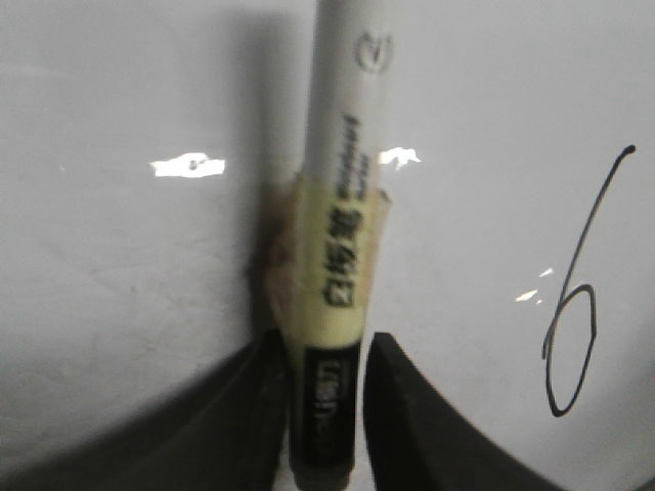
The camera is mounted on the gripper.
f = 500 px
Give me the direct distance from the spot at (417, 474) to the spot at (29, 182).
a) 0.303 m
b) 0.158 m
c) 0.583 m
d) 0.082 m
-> d) 0.082 m
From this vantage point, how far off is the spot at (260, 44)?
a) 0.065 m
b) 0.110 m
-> b) 0.110 m
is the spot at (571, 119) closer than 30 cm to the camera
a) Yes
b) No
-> a) Yes
